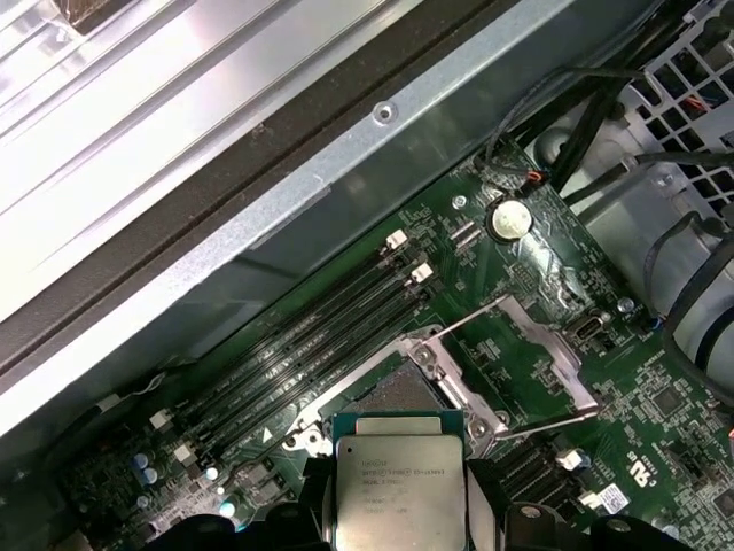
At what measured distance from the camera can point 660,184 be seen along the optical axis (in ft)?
0.814

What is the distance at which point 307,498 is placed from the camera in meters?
0.124

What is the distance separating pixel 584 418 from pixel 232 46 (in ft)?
0.937

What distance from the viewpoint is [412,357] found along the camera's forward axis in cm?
23.1

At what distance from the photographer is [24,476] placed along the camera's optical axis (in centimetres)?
19.2

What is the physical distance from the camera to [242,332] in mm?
240

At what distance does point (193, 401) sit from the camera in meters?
0.238

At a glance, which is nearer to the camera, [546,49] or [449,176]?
[546,49]

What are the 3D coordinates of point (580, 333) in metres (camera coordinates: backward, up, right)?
(-0.223, -0.025, 0.106)

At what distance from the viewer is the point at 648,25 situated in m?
0.234

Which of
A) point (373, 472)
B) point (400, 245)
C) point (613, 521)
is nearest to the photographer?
point (613, 521)

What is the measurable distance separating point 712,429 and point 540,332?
129mm

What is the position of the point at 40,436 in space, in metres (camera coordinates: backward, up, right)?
(-0.172, -0.059, -0.124)

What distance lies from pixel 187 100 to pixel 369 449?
9.11 inches

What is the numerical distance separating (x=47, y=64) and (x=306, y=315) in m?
0.225

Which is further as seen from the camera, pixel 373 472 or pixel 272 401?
pixel 272 401

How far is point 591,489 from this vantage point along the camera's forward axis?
230mm

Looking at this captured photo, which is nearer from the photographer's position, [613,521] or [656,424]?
[613,521]

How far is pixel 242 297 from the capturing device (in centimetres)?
19.3

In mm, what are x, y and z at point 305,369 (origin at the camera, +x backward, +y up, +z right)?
(-237, -45, -31)

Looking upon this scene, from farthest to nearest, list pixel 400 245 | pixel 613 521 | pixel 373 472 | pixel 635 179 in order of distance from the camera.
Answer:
pixel 635 179
pixel 400 245
pixel 373 472
pixel 613 521

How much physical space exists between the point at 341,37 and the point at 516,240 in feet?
0.523

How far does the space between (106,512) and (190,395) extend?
75 millimetres
